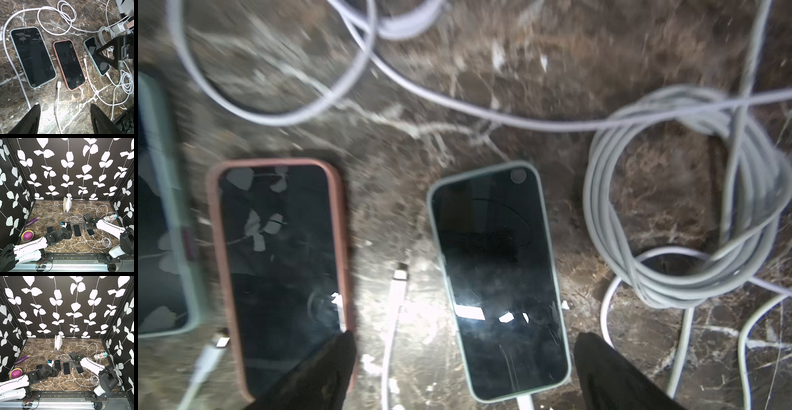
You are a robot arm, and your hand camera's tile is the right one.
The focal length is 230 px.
Question: Is the small green-cased phone seen at (499,276) positioned less than 100 mm from the arm's fingertips? Reply YES or NO.
Answer: YES

Question: does the loose plug seen at (398,280) fall within 32 mm of gripper tips
Reply YES or NO.
Answer: NO

